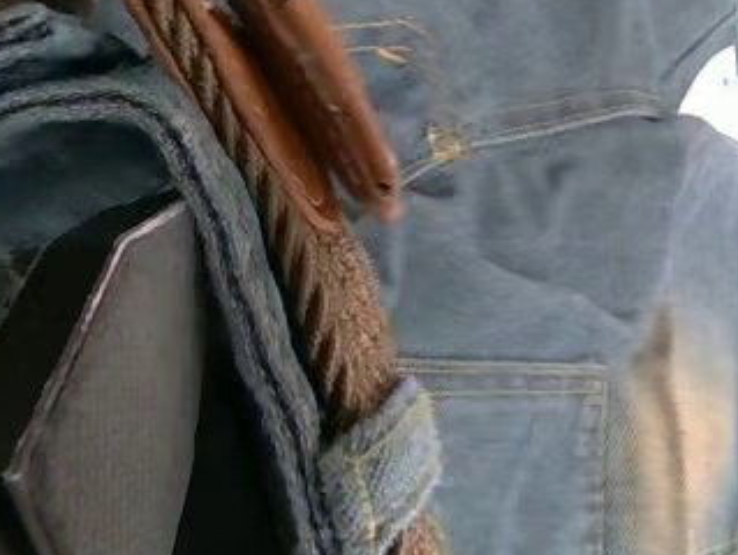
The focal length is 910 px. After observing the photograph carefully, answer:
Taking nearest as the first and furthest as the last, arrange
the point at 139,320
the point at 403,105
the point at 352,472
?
the point at 139,320 → the point at 352,472 → the point at 403,105

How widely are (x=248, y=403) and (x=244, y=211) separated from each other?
21 mm

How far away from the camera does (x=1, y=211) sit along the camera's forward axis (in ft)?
0.349

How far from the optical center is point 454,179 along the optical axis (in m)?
0.236

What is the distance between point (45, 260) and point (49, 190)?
26 mm

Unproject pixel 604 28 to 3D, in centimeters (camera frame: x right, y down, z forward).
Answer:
(8.1, -8.5, 30.1)

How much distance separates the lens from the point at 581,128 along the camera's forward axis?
283 mm

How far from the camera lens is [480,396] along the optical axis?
0.790 ft

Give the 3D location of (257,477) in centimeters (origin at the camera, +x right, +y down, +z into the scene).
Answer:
(-1.2, 2.2, 10.3)

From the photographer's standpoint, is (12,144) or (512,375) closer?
(12,144)

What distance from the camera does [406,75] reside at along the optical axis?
0.225m

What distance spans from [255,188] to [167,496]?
0.105 ft

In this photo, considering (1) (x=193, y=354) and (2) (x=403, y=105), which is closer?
(1) (x=193, y=354)

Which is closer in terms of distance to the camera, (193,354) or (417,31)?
(193,354)

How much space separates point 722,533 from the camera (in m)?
0.391

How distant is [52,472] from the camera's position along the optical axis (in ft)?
0.223

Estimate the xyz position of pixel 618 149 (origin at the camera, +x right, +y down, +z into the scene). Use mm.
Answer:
(82, -42, 292)

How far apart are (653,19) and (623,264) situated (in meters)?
0.115

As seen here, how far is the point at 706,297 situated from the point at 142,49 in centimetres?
33.4

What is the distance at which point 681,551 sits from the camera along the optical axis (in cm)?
34.2

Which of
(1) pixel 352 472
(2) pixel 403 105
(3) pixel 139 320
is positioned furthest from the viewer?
(2) pixel 403 105

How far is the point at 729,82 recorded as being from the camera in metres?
0.437

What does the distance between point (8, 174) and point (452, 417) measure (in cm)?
15.2
